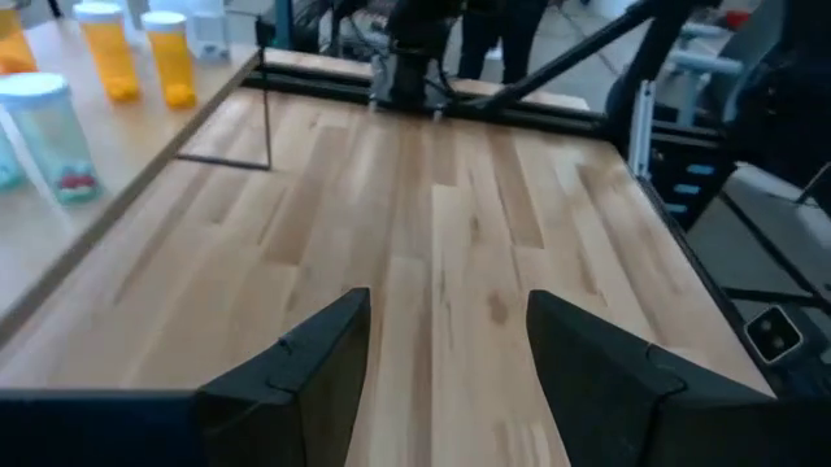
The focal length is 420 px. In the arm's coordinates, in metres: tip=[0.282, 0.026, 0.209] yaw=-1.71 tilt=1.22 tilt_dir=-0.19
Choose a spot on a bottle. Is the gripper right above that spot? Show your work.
Bottle: pixel (96, 27)
Spot straight below the gripper: below the picture
Gap right in the picture ≈ -0.223 m
Gap up in the picture ≈ 0.224 m
Picture right, in the arm's axes = (cos(yaw), sin(yaw)) = (cos(-1.71), sin(-1.71)) = (-0.139, -0.990)
Picture up, in the arm's axes = (-sin(yaw), cos(yaw)) = (0.990, -0.139)
Move = gap right · picture right + gap up · picture up = -0.223 · (-0.139, -0.990) + 0.224 · (0.990, -0.139) = (0.253, 0.190) m
Goal = tip + move = (0.282, 0.026) + (0.253, 0.190) = (0.535, 0.216) m
Length of the move = √(0.253² + 0.190²) = 0.316 m
Lined up (within 0.02 m)? 0.316 ≥ 0.02, so no
